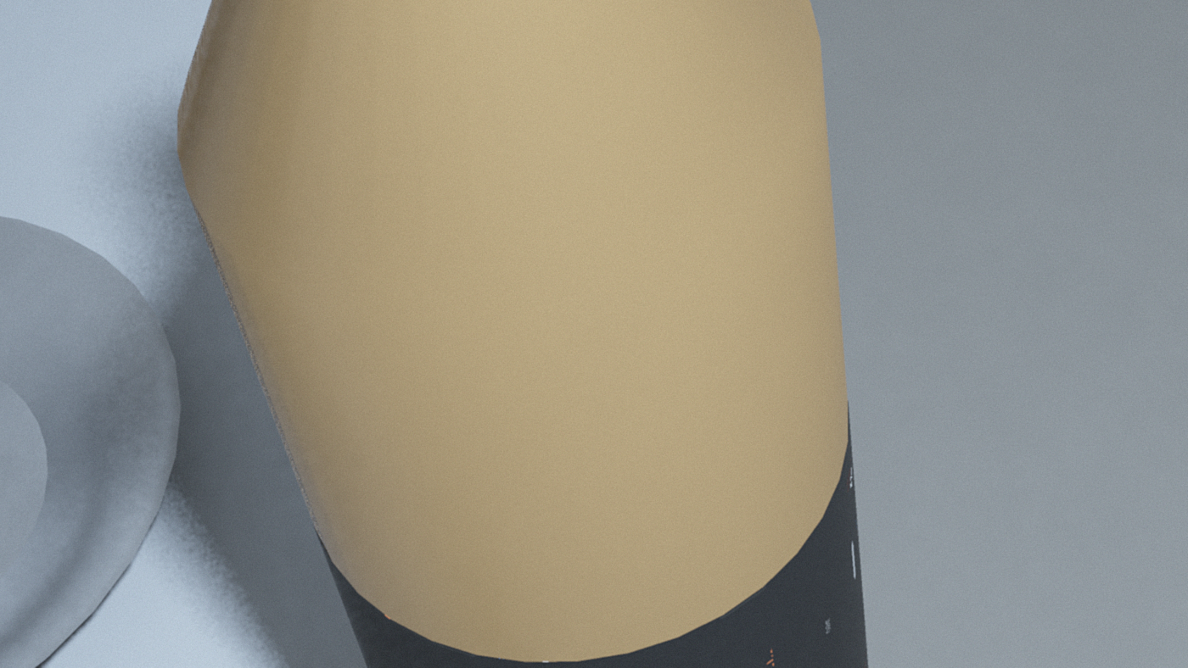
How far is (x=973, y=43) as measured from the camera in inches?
64.79

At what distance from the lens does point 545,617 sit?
0.33 metres

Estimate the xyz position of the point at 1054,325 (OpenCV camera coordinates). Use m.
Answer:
(0.293, -0.006, 1.468)

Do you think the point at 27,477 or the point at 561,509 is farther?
the point at 27,477

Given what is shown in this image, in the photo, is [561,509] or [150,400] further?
[150,400]

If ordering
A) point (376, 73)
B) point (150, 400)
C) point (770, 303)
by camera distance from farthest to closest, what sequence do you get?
point (150, 400), point (770, 303), point (376, 73)

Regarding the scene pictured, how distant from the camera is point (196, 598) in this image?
1.806 ft

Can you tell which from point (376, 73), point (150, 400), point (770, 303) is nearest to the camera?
point (376, 73)

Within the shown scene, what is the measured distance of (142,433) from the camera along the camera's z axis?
56.5 centimetres

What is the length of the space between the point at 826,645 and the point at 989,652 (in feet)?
3.18

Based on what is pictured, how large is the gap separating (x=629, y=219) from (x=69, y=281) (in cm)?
35.0

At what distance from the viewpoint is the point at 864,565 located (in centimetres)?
136.7

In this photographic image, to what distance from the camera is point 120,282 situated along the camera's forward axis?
0.59 metres

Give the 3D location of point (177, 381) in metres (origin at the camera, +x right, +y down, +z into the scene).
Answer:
(-0.103, 0.012, 0.570)

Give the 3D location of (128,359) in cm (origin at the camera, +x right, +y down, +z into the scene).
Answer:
(-11.8, 0.6, 58.2)

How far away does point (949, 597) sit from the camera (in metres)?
1.34

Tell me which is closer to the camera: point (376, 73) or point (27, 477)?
point (376, 73)

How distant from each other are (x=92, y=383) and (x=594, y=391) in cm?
31.6

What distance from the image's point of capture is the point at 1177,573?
52.58 inches

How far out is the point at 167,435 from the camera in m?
0.56

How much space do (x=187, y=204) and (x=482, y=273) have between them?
373mm

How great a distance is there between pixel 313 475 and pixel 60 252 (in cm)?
29.4

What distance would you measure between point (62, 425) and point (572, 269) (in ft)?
1.08
